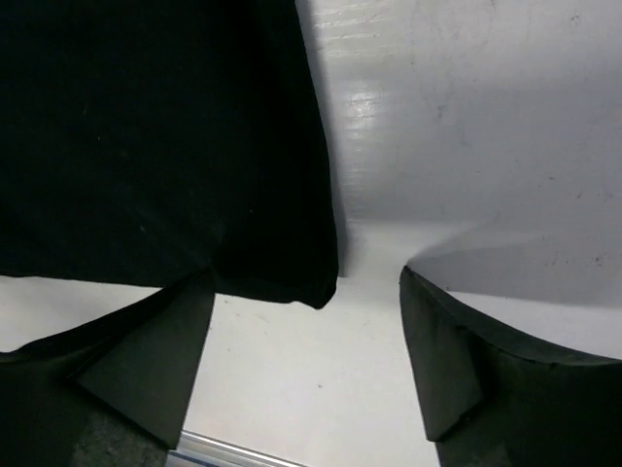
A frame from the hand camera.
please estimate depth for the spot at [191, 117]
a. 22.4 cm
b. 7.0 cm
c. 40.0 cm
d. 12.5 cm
d.
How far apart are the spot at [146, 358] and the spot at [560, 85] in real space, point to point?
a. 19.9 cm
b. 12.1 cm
b.
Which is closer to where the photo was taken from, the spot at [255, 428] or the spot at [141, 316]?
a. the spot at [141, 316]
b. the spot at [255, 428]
a.
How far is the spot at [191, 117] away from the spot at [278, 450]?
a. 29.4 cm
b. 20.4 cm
a.
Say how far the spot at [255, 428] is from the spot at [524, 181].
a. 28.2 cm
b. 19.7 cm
a.
